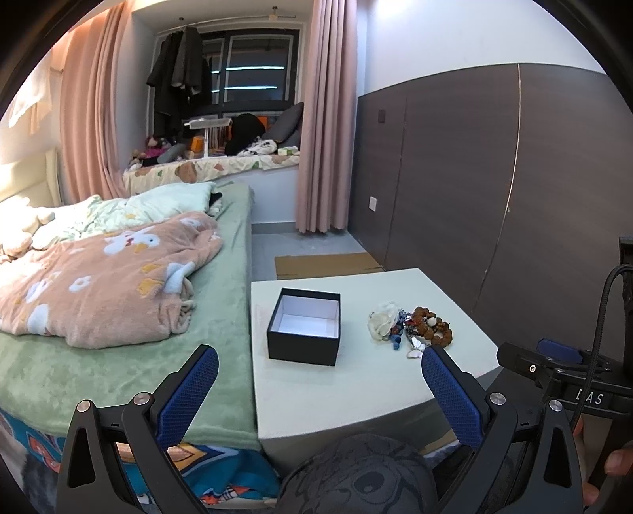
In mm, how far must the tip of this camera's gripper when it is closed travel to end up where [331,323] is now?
315

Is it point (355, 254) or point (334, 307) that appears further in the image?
point (355, 254)

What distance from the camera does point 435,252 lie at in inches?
41.17

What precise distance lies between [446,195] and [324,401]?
98.2 cm

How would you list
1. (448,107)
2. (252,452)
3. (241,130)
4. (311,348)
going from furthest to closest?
1. (241,130)
2. (448,107)
3. (311,348)
4. (252,452)

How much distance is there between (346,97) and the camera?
1.47m

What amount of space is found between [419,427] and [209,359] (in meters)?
0.41

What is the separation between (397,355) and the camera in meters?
0.38

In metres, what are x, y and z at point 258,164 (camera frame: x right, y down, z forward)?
(-0.463, -0.853, 1.707)

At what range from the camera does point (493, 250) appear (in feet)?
2.31

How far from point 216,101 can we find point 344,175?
1791 mm

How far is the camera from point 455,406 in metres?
0.07

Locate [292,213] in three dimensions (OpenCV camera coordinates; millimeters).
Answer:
(-219, -519, 1995)

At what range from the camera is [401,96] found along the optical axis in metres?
1.06

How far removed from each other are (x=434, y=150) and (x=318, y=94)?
99.5 centimetres

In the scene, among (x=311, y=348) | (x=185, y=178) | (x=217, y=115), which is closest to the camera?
(x=311, y=348)

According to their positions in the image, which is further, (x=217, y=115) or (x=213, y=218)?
(x=217, y=115)

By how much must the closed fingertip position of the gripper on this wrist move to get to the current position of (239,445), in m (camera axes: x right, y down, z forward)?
(-0.097, 0.177, 0.107)

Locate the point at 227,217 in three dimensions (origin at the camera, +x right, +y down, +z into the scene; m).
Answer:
(-0.393, -0.251, 0.983)

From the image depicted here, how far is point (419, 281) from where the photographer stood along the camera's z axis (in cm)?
58.4

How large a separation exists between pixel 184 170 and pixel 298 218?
39.90 inches

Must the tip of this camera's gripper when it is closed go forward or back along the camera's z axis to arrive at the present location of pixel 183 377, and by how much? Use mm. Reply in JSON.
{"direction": "back", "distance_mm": 52}

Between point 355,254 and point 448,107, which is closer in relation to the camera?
point 448,107

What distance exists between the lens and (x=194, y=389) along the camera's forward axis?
0.08 meters

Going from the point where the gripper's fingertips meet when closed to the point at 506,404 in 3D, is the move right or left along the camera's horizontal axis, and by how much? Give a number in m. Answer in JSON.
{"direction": "right", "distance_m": 0.066}

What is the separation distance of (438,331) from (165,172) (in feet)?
6.64

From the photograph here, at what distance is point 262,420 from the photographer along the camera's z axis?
265 millimetres
